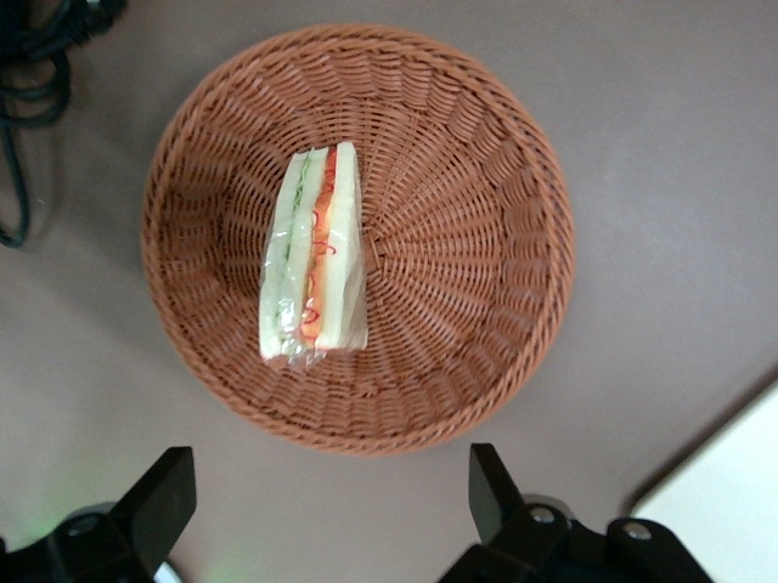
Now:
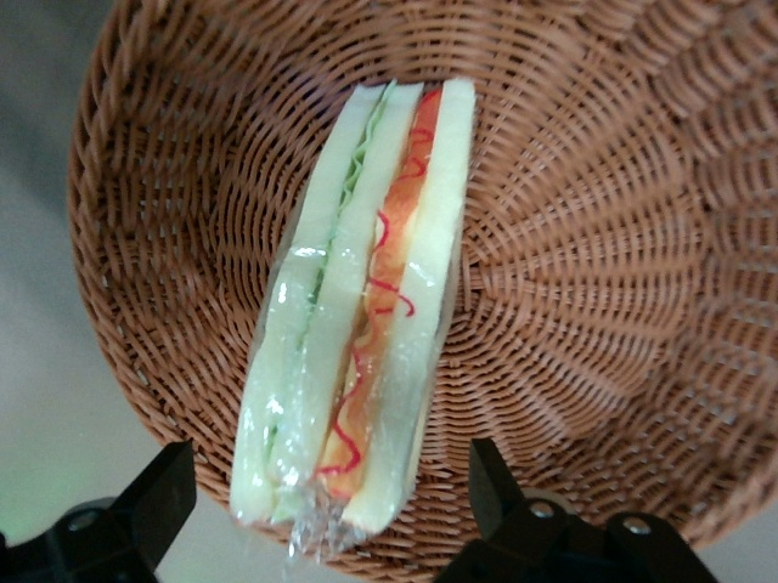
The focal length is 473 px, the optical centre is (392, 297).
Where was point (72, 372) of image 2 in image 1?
[132, 372]
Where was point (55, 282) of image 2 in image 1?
[117, 309]
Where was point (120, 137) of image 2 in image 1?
[169, 201]
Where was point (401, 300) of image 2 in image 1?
[329, 247]
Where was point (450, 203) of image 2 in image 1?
[347, 201]
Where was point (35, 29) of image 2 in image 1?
[102, 153]
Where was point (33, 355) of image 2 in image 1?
[103, 365]
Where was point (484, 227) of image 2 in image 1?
[377, 218]
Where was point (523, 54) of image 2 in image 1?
[378, 124]
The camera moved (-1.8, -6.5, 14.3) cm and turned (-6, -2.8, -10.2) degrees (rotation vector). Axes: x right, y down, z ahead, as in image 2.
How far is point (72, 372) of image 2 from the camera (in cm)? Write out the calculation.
Same point in image 1: (132, 372)
Lens distortion: small
Corrected for the turn = (132, 372) rotated by (6, 2.8, 10.2) degrees = (158, 277)
Shift in y = 277 - 372 = -95 px
Pixels from centre = 277 - 297 = -20 px
Depth = (focal length * move down - pixels from centre * move ahead) / shift = (473 * (-6.5) - (-20) * 14.3) / (-95) = (-3074.5 - (-286)) / (-95) = -2788.5 / (-95) = 29.4 cm
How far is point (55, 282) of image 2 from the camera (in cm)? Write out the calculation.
Same point in image 1: (117, 309)
Lens distortion: small
Corrected for the turn = (117, 309) rotated by (6, 2.8, 10.2) degrees = (151, 214)
Shift in x = 151 - 55 = 96 px
Pixels from centre = 151 - 392 = -241 px
Depth = (focal length * move right - pixels from centre * move ahead) / shift = (473 * (-1.8) - (-241) * 14.3) / 96 = (-851.4 - (-3446.3)) / 96 = 2594.9 / 96 = 27.0 cm
